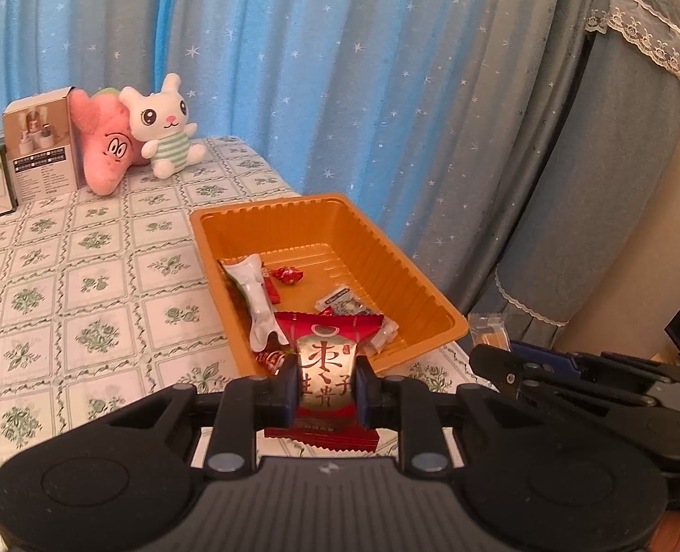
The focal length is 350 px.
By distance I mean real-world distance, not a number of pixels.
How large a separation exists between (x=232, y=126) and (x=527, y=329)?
118.1 centimetres

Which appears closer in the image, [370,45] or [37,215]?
[37,215]

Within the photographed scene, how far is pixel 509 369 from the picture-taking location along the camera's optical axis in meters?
0.162

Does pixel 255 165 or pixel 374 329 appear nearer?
pixel 374 329

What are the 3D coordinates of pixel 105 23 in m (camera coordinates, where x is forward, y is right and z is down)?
(0.477, -0.507, -0.558)

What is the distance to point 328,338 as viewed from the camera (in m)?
0.143

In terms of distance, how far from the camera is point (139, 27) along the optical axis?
498 millimetres

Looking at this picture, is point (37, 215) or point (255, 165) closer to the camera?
point (37, 215)

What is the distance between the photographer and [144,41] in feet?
1.728

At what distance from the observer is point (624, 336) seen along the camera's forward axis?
1003 mm

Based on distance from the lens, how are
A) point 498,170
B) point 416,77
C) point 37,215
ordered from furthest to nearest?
1. point 498,170
2. point 416,77
3. point 37,215

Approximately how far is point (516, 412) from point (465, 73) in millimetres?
1080

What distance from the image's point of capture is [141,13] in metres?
0.479

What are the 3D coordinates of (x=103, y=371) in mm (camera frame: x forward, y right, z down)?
(269, -226, 92)

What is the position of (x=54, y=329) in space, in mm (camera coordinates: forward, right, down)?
(283, -312, 58)

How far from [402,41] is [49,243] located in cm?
90.9

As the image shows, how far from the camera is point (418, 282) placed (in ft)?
1.184

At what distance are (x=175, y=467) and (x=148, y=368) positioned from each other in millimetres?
282

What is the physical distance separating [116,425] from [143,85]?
2.594 feet

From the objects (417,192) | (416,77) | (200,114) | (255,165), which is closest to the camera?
(255,165)

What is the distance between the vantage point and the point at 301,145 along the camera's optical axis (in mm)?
914

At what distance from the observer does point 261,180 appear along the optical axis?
599 mm

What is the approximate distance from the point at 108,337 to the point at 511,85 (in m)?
1.136
